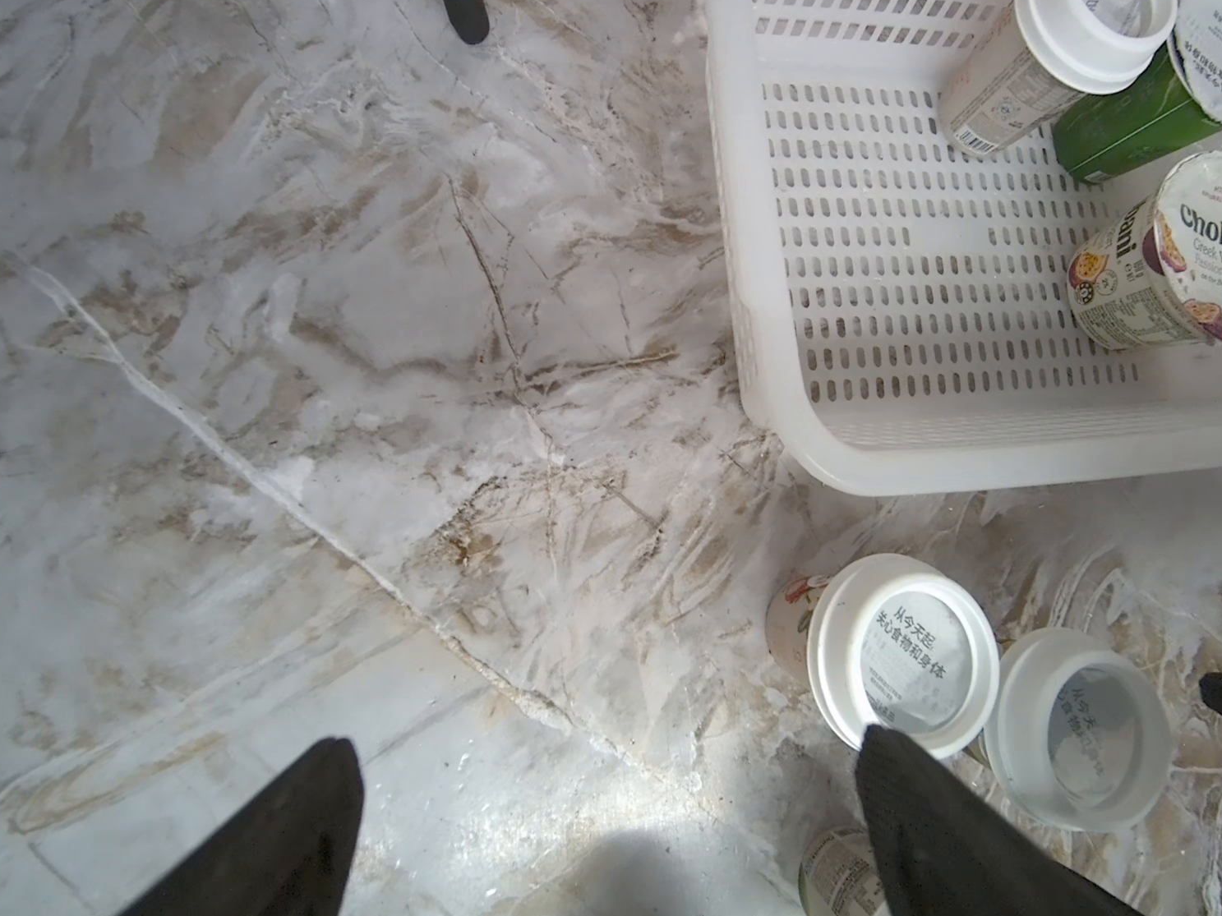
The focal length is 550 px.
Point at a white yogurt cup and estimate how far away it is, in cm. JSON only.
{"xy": [885, 632], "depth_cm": 20.5}
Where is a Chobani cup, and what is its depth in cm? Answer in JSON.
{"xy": [1192, 273], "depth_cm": 26.2}
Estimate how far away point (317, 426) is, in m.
0.243
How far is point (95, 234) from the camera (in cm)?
23.5
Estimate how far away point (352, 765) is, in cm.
9.3
